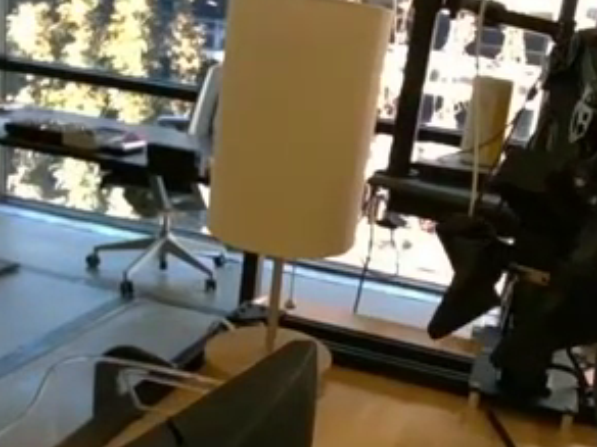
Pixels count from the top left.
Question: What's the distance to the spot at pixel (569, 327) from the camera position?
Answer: Somewhere near 40.7 cm.

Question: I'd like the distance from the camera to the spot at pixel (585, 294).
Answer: Approximately 39.9 cm.

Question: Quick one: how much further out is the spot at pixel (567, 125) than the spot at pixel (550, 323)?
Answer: Close to 29.6 cm.

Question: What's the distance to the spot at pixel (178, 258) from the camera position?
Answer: 357.9 cm.

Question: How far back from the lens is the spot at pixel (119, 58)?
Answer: It's about 377.1 cm away.

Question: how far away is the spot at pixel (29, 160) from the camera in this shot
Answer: It's 400.7 cm away.

